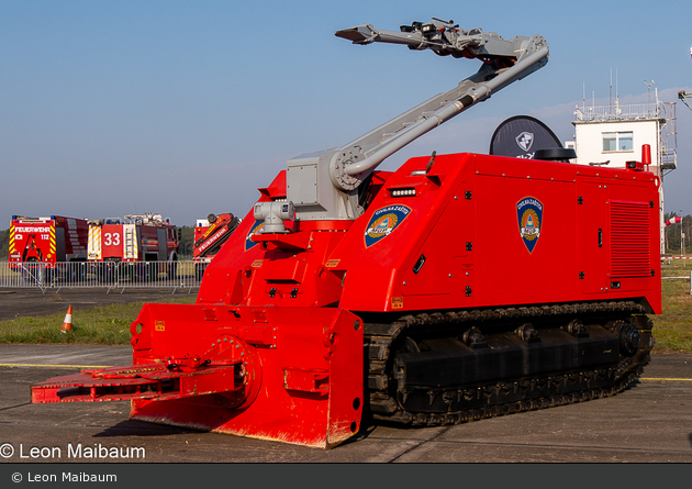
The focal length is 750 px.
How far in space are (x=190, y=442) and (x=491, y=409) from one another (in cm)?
324

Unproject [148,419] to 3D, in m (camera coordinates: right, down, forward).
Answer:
(-2.15, 1.91, 8.20)

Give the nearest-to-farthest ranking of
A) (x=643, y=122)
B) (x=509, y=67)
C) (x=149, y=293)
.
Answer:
(x=509, y=67) → (x=149, y=293) → (x=643, y=122)

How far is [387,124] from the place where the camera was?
881 cm

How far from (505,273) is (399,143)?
1.89 meters

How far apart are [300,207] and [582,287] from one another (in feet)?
12.3

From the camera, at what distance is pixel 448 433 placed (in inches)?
289

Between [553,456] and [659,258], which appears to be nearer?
[553,456]

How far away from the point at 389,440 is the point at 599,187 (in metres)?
4.74

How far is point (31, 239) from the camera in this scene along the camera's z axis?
34.7 meters

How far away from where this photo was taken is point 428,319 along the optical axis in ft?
24.5

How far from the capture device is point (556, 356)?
8.91 meters

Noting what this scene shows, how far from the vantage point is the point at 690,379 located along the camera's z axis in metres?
10.6

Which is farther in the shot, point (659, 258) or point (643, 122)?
point (643, 122)

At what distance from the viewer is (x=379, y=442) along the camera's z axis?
275 inches

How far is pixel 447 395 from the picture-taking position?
7750mm

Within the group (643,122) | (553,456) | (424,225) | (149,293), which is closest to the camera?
(553,456)

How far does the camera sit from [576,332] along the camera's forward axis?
367 inches

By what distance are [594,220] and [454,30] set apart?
303 centimetres

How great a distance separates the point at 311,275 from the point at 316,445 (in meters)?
1.90

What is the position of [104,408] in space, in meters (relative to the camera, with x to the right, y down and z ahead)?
(-2.93, 1.99, 9.11)

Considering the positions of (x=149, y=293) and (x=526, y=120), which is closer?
(x=526, y=120)

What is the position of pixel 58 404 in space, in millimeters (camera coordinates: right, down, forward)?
(-3553, 1984, 9281)
